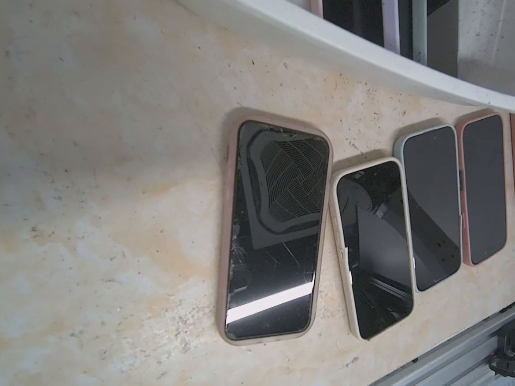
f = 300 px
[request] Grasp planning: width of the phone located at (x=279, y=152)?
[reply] 7.9 cm, roughly.
